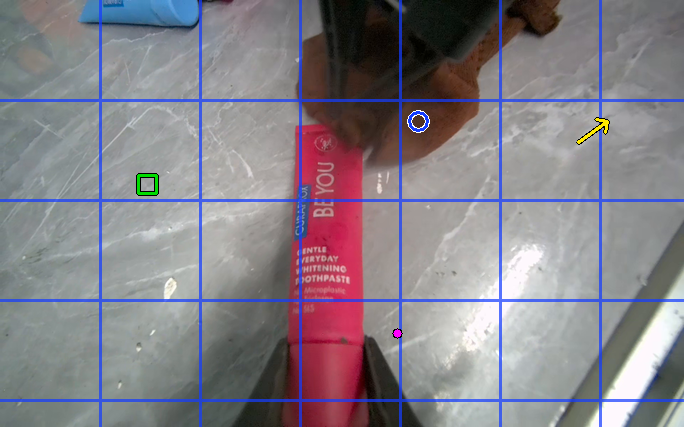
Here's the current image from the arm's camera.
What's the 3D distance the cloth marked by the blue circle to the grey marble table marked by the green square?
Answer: Around 0.194m, point to point.
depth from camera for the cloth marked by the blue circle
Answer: Depth: 0.130m.
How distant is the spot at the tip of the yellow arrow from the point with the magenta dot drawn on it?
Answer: Approximately 0.161m.
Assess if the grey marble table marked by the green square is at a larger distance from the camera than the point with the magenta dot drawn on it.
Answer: Yes.
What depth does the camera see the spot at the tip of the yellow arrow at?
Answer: The camera is 0.133m from the spot at the tip of the yellow arrow.
